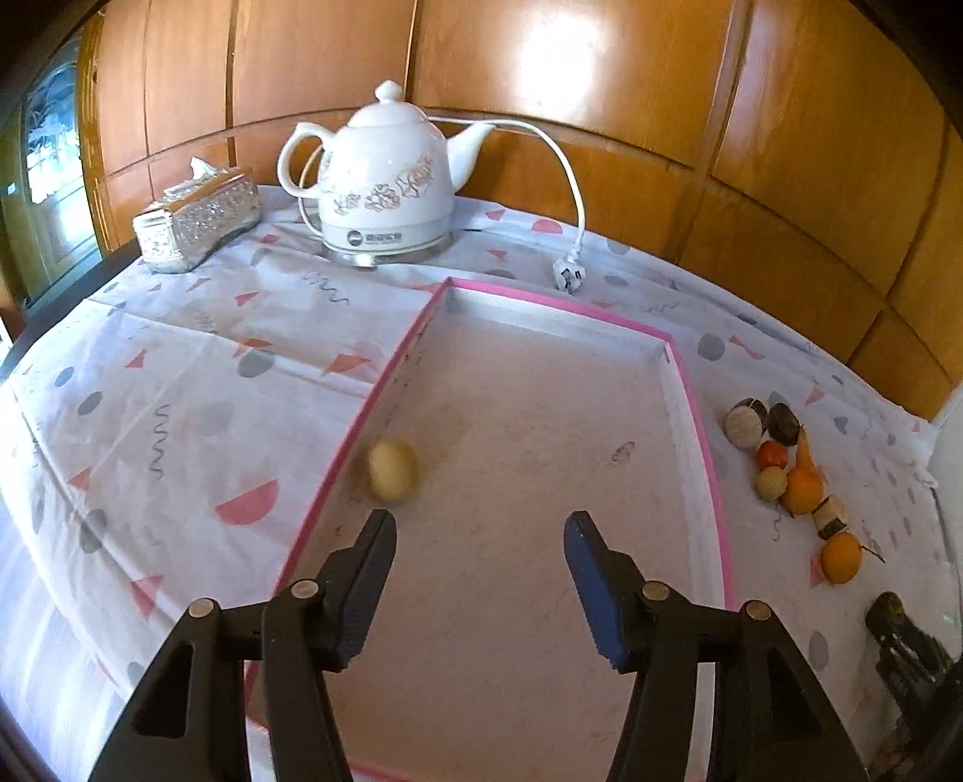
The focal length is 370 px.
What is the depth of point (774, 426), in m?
0.258
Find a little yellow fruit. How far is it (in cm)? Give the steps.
Position in the image: (392, 462)
Opposite edges: (389, 438), (396, 501)
Apparent size = √((396 - 389)² + (501 - 438)²) = 63 px
True size ≈ 3.0 cm
Depth = focal length · true size / apparent size = 370 · 3.0 / 63 = 17.6 cm
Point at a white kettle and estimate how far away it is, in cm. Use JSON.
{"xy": [389, 175], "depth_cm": 28.0}
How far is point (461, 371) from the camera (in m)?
0.242
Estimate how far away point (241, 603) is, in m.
0.127
